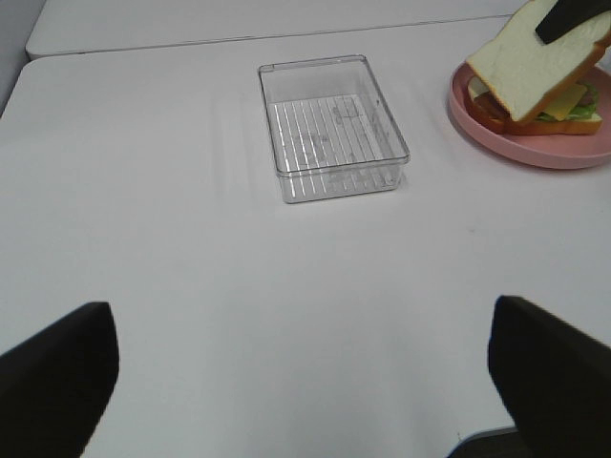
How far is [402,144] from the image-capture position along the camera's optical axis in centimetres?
47.0

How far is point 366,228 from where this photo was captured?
46.4 cm

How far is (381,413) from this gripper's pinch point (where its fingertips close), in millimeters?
263

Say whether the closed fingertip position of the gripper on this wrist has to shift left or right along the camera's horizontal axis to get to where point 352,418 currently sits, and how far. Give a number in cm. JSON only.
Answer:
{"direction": "right", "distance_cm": 3.6}

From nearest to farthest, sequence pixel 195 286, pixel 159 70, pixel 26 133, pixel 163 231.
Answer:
pixel 195 286 → pixel 163 231 → pixel 26 133 → pixel 159 70

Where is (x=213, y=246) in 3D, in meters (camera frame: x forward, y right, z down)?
(0.451, -0.086, 0.037)

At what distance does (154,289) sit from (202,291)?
0.142ft

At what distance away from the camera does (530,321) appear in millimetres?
103

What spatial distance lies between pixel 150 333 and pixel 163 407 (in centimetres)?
6.4

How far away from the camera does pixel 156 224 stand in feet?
1.540

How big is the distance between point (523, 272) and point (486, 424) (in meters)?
0.146

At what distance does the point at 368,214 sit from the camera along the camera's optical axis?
1.563 ft

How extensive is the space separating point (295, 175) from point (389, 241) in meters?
0.111

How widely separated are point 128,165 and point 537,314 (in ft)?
1.612

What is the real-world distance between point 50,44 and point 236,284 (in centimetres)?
51.0

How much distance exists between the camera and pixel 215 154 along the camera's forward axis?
53.7cm

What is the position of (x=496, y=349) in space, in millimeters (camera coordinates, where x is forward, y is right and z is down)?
(119, 48, 35)

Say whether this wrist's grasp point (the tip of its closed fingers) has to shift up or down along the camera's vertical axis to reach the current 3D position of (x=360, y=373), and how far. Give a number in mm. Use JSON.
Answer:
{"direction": "down", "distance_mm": 97}

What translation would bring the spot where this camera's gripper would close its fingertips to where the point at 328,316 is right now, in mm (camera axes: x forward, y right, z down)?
(280, 22, 61)

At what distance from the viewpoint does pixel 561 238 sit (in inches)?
17.85

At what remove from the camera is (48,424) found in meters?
0.090

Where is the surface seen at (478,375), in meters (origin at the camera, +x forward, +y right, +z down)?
(0.366, 0.135, 0.129)

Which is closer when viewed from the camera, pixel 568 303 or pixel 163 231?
pixel 568 303

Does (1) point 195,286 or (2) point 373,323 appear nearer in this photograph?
(2) point 373,323

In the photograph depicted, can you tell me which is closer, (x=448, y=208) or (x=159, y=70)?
(x=448, y=208)

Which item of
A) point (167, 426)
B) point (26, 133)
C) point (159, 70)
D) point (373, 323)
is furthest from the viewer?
point (159, 70)

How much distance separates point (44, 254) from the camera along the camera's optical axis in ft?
1.463
